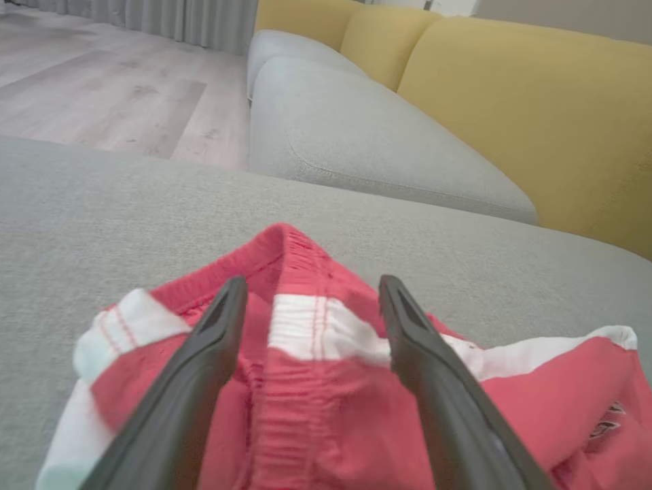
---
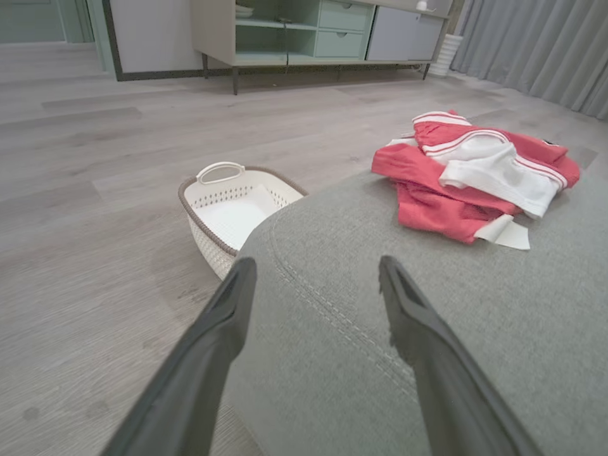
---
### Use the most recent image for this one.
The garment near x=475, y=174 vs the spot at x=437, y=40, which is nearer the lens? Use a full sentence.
Looking at the garment near x=475, y=174 and the spot at x=437, y=40, what sits nearer the lens is the garment near x=475, y=174.

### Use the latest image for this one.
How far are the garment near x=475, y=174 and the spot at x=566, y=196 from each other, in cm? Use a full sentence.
The estimated distance from the spot at x=566, y=196 to the garment near x=475, y=174 is 15.2 cm.

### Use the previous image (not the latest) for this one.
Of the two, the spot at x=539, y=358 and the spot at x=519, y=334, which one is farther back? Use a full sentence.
Of the spot at x=539, y=358 and the spot at x=519, y=334, the more remote from the camera is the spot at x=519, y=334.

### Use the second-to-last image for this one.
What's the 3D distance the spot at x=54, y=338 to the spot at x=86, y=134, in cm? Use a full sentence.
The real-world distance between the spot at x=54, y=338 and the spot at x=86, y=134 is approximately 125.8 cm.

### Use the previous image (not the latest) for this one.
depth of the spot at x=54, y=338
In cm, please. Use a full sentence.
Measured from the camera, the spot at x=54, y=338 is 14.6 cm away.

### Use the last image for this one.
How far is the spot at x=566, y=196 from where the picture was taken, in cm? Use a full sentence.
In camera coordinates, the spot at x=566, y=196 has a depth of 31.6 cm.

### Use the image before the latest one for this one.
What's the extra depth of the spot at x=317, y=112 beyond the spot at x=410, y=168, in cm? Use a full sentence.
The additional distance from the camera to the spot at x=317, y=112, beyond the spot at x=410, y=168, is 11.1 cm.

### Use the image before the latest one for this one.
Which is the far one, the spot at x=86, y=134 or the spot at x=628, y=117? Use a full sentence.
Of the spot at x=86, y=134 and the spot at x=628, y=117, the one sitting further away is the spot at x=86, y=134.

